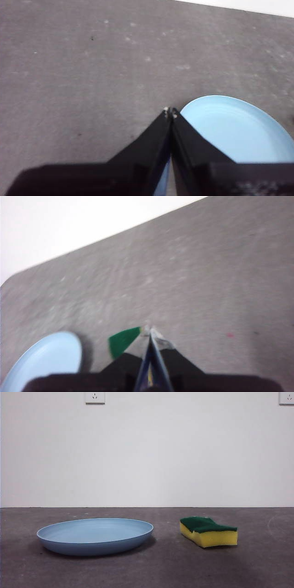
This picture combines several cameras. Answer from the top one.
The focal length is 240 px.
Distance between end-effector fingertips and the plate at (239, 132)?
The gap between the jaw tips and the plate at (239, 132) is about 31.8 centimetres.
